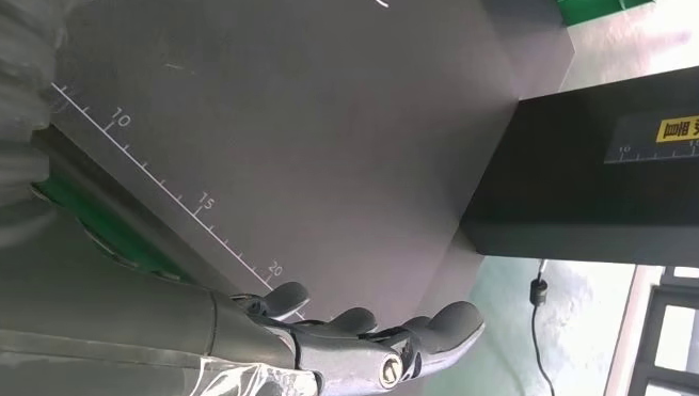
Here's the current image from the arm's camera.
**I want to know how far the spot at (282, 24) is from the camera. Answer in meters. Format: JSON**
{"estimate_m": 0.24}

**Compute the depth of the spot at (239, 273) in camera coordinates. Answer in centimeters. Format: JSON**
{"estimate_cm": 22}

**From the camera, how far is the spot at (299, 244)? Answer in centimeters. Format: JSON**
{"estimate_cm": 25}

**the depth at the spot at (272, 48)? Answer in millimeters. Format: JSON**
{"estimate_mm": 240}

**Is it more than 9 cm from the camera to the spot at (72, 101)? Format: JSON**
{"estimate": true}

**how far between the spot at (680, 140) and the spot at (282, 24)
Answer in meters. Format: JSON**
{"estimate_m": 0.25}

